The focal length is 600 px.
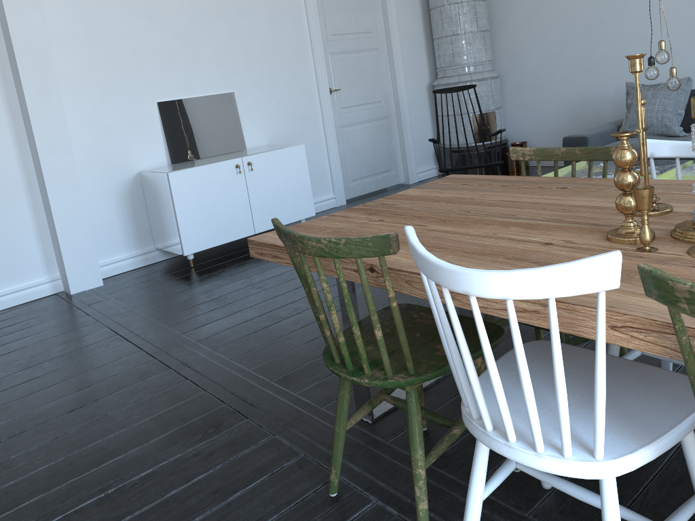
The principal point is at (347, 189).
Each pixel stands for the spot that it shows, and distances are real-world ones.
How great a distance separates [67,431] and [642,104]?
7.56 feet

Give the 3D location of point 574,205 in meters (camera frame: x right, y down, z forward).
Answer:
(0.66, 0.05, 1.74)

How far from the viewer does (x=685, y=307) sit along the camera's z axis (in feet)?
2.72

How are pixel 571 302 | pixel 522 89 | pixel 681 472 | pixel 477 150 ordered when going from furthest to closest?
1. pixel 522 89
2. pixel 477 150
3. pixel 681 472
4. pixel 571 302

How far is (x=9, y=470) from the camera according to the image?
210 cm

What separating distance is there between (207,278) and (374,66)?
3.12 metres

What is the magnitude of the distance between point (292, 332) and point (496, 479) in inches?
66.2

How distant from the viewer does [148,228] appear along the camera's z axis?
4.71 m

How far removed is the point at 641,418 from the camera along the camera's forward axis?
115 centimetres

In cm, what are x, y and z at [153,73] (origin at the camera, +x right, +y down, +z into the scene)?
(-152, -91, 468)

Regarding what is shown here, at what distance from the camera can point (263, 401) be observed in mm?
2310

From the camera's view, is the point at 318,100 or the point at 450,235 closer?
the point at 450,235

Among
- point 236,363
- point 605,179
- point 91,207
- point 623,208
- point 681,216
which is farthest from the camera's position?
point 91,207

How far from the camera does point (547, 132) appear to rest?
6331mm

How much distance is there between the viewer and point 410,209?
201 cm

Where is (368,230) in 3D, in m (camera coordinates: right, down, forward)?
(0.06, 0.12, 1.80)

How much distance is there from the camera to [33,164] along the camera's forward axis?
13.7 feet

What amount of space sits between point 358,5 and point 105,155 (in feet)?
9.74

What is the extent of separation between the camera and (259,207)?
15.4 ft

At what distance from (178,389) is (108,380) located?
16.1 inches

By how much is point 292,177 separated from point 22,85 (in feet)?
6.67

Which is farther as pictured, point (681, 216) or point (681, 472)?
point (681, 472)

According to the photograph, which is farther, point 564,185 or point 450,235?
point 564,185
